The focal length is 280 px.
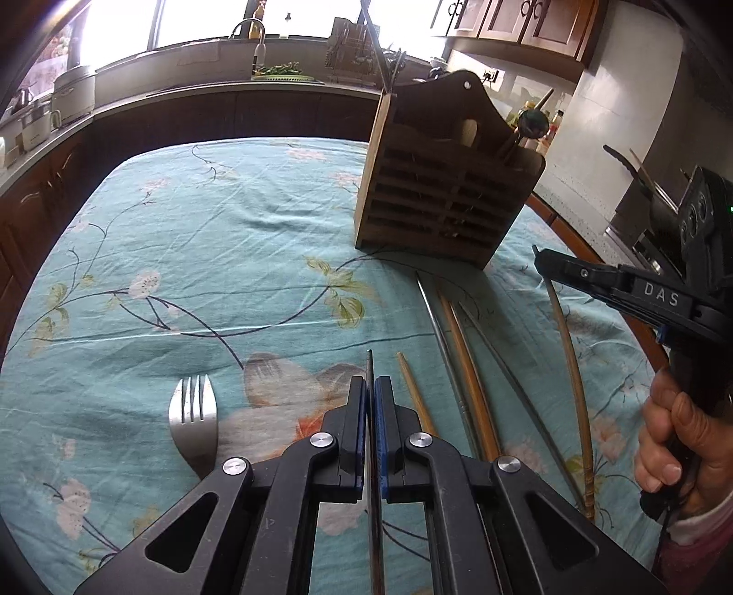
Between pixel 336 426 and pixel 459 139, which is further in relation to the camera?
pixel 459 139

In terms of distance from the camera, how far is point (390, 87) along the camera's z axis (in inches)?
7.10

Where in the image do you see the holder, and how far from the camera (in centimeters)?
[440, 192], 22.1 centimeters

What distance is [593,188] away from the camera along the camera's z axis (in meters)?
0.643

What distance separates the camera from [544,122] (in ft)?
0.642

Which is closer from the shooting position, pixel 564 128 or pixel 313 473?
pixel 313 473

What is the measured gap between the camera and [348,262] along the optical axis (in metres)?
0.243

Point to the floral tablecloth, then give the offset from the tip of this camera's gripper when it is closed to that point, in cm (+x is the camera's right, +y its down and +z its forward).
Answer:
(206,256), offset (-13.4, -8.1, 7.8)

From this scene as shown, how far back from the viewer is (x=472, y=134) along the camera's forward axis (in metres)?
0.185

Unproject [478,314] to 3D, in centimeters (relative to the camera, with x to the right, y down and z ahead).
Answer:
(10.0, 0.2, 24.7)

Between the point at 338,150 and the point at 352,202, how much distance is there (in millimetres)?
180

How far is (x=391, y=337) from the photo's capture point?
8.01 inches

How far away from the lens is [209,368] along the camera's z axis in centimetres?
15.4

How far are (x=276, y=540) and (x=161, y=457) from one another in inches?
4.81

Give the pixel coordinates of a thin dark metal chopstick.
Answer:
(370, 362)

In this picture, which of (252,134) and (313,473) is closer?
(313,473)

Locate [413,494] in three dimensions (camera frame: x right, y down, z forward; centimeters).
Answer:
(1.2, 4.9, 6.5)

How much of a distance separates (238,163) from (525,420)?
0.445m

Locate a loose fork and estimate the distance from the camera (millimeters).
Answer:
(193, 412), 124 millimeters

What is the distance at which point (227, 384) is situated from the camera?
0.151 m

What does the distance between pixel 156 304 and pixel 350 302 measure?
0.489ft
